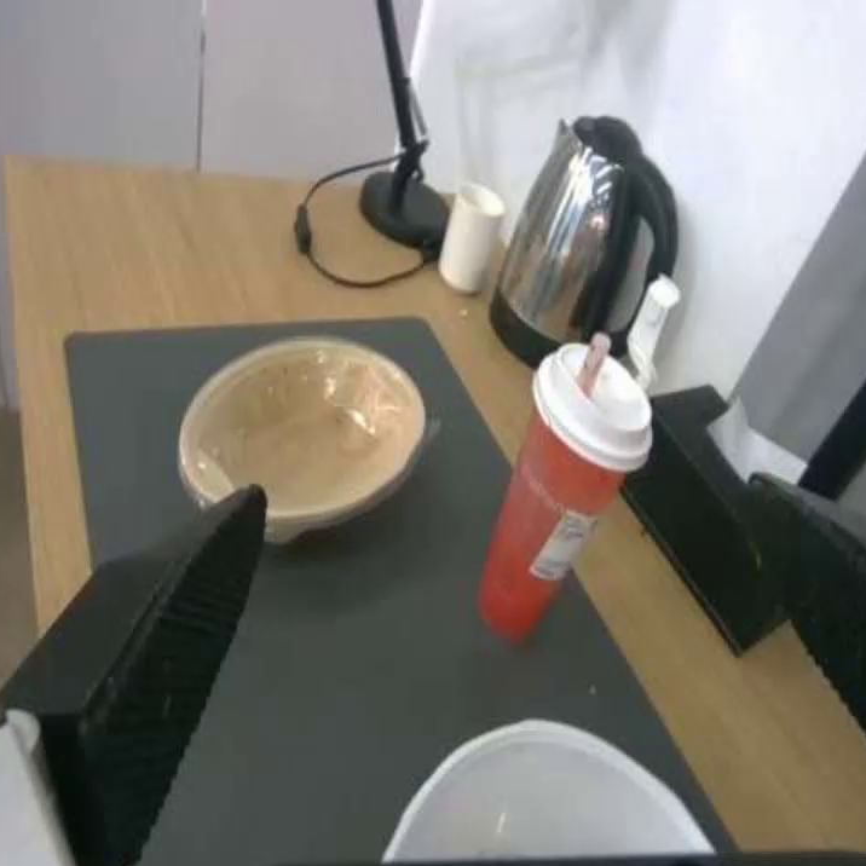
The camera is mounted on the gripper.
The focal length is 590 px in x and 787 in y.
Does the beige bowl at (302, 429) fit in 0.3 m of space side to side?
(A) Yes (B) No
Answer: (A)
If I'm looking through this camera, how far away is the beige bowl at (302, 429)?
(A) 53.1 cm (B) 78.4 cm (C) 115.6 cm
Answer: (A)
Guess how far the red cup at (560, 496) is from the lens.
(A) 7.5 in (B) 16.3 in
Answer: (B)
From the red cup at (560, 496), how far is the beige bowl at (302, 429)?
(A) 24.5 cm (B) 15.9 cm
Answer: (A)
